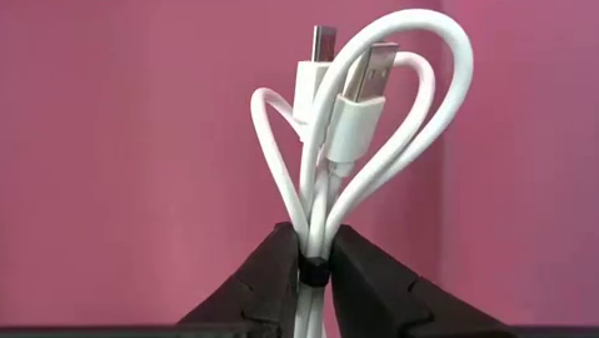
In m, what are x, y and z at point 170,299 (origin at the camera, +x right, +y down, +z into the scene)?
(-0.048, 0.048, 0.147)

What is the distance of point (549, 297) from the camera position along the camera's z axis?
0.505 ft

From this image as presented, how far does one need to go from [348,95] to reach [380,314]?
0.166 feet

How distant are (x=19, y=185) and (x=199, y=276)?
0.237 feet

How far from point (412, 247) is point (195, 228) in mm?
77

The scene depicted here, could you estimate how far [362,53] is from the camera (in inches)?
3.69

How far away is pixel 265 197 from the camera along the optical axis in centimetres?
14.2

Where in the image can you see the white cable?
(355, 129)

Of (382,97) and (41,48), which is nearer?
(382,97)

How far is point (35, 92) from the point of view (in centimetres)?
13.5

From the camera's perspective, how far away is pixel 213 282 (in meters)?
0.146

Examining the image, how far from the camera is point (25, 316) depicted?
5.74 inches

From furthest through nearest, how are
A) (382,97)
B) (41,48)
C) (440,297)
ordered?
(41,48), (382,97), (440,297)

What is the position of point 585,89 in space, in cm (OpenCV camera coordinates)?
(10.0, -2.8, 14.5)

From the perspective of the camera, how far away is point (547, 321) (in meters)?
0.155

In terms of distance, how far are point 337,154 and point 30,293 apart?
0.421 feet

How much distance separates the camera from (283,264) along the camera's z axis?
7.8 centimetres

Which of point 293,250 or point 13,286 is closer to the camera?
point 293,250
